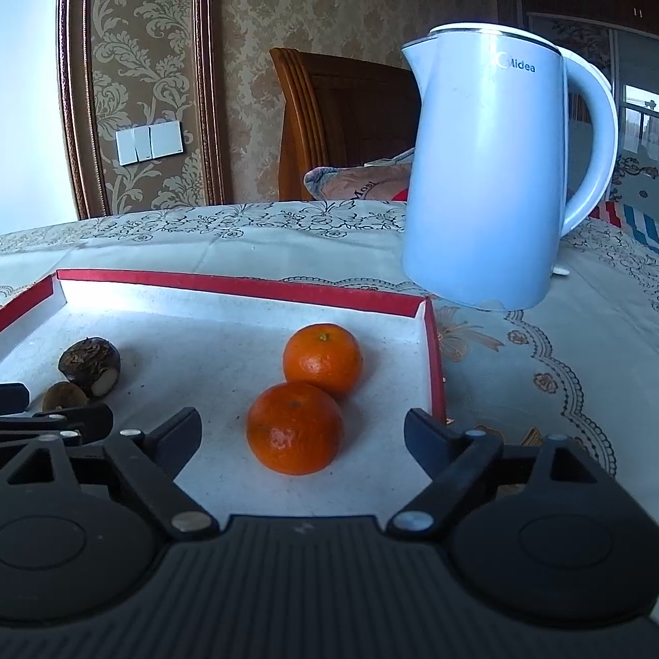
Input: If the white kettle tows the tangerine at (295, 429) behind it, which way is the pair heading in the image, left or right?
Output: right
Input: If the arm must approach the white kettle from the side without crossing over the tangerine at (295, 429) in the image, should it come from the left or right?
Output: right
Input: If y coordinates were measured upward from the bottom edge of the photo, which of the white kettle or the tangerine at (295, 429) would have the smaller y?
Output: the tangerine
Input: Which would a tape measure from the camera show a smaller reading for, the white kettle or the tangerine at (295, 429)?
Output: the tangerine
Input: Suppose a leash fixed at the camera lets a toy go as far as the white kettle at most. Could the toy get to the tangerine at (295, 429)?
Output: yes
